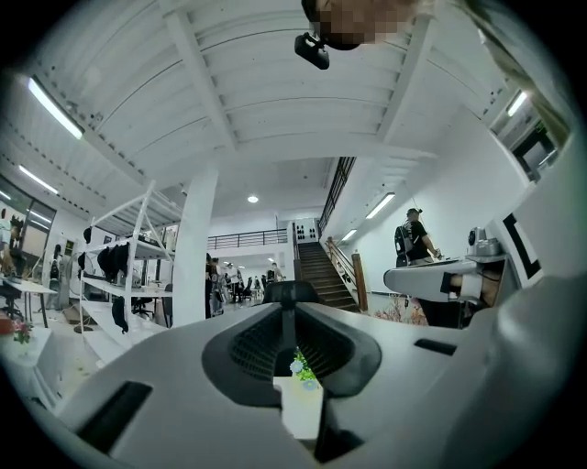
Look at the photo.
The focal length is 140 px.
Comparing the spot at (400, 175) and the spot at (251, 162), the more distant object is the spot at (400, 175).
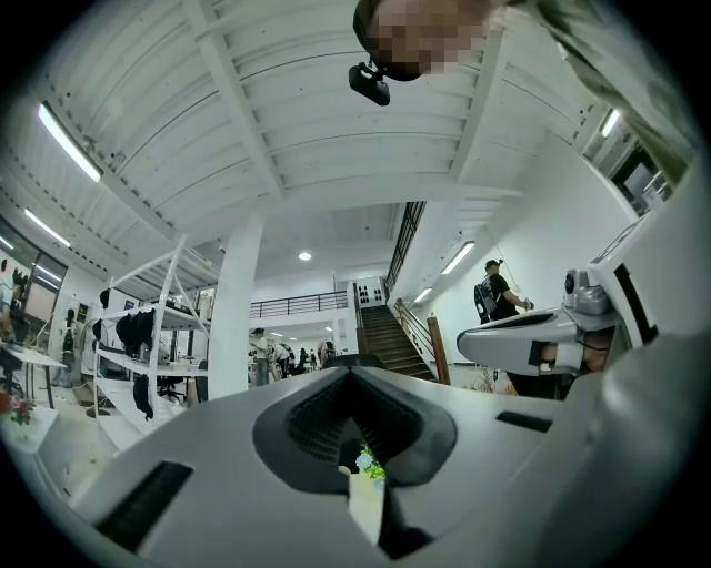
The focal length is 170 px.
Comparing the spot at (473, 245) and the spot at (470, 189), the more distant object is the spot at (473, 245).
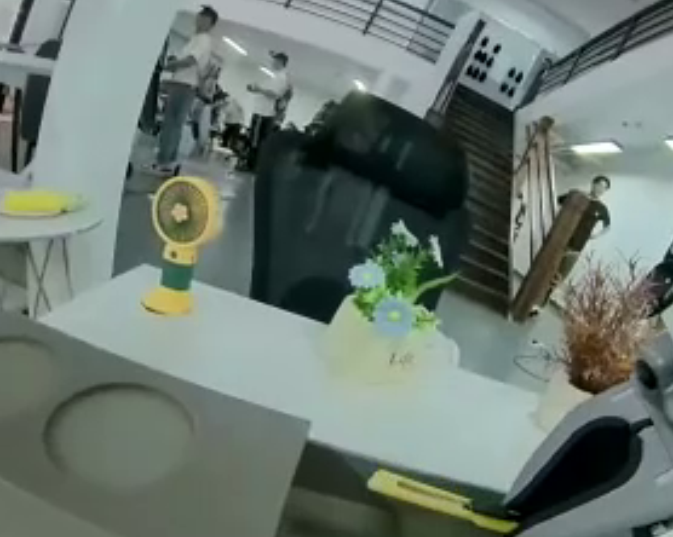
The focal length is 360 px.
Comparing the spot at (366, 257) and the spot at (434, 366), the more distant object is the spot at (366, 257).
